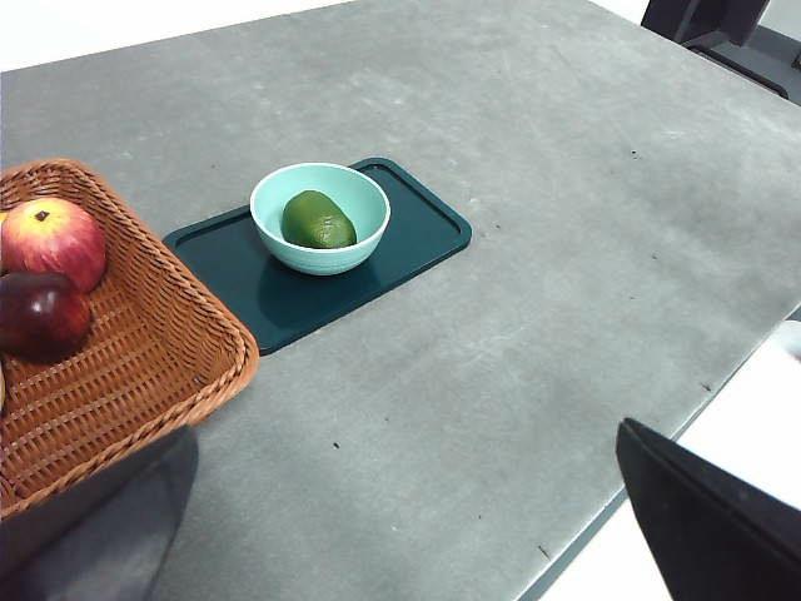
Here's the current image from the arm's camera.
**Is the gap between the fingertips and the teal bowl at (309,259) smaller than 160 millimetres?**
No.

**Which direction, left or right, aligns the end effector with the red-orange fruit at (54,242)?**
Left.

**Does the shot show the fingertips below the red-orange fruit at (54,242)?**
Yes.

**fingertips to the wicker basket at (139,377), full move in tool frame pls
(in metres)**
0.200 metres to the left, then 0.129 metres down, then 0.270 metres forward.

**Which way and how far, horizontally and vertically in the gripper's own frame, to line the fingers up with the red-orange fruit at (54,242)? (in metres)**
0.259 metres to the left, then 0.034 metres down.

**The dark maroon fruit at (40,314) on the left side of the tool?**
Yes.

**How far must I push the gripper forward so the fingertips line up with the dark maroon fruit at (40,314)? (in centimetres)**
24.9 centimetres.

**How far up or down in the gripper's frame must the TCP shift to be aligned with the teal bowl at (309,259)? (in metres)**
0.065 metres down.

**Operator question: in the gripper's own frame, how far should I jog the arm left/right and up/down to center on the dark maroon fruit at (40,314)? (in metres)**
0.248 metres to the left, then 0.071 metres down.

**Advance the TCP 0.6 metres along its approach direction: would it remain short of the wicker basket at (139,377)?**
No.

